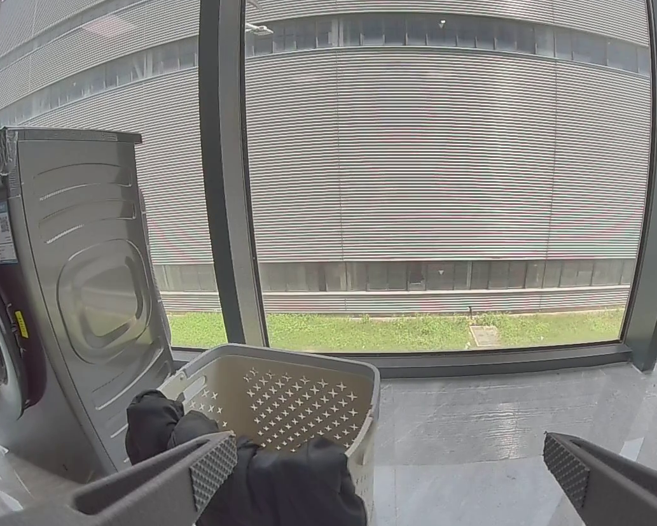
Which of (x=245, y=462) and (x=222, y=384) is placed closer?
(x=245, y=462)

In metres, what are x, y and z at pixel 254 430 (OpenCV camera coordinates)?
(-0.187, 0.397, 0.740)

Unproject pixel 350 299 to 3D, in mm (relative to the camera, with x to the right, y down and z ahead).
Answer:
(75, 126, 1128)

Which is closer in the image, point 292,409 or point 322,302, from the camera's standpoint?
point 292,409

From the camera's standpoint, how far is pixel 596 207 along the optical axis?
0.90m

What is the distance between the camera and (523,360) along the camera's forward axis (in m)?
1.02

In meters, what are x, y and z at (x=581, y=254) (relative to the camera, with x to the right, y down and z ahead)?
(0.885, -0.034, 0.955)

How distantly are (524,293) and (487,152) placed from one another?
507mm

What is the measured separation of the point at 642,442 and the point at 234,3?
1763 millimetres

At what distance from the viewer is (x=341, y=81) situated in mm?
933

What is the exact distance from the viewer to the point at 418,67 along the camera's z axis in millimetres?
884

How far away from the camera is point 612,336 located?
1.01 meters

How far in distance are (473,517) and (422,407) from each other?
0.40 meters

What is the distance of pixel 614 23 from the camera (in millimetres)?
707

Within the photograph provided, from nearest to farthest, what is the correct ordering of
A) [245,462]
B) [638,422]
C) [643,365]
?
[245,462] → [638,422] → [643,365]

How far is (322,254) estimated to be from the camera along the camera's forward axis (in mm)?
1098

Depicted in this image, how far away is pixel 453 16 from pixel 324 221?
76.8 cm

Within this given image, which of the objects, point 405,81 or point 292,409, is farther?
point 405,81

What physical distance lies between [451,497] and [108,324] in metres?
0.88

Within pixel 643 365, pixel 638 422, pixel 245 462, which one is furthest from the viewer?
pixel 643 365

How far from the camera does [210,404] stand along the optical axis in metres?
0.66

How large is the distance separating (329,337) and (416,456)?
53.2 centimetres

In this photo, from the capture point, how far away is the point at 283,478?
1.253 feet
